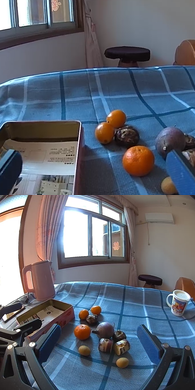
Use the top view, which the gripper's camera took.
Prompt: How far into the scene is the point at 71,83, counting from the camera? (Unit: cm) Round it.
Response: The point at 71,83 sits about 49 centimeters away.

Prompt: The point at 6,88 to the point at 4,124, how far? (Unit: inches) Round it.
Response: Somewhere around 8 inches.

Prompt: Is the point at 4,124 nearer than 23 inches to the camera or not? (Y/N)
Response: Y

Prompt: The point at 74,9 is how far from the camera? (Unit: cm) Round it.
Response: It's 217 centimeters away.

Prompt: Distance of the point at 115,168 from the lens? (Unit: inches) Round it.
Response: It's about 10 inches away.

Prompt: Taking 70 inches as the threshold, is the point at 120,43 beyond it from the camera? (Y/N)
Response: Y

